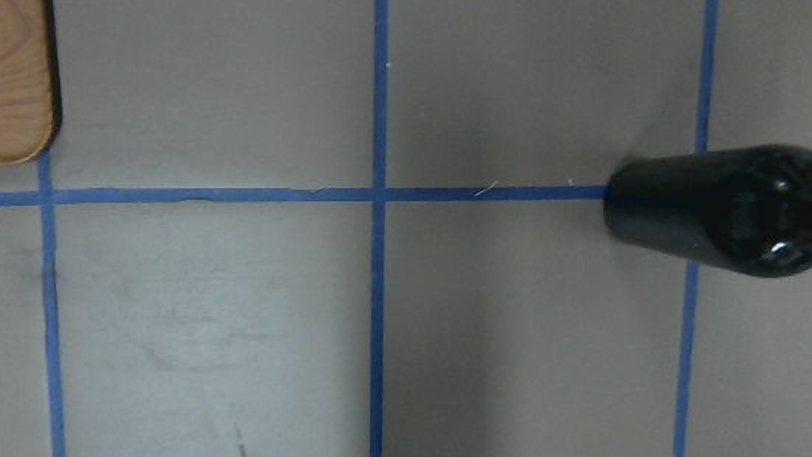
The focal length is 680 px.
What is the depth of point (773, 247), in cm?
34.8
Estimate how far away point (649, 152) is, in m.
0.508
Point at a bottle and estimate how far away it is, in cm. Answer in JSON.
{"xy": [731, 209], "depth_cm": 35.8}
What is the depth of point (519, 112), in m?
0.499
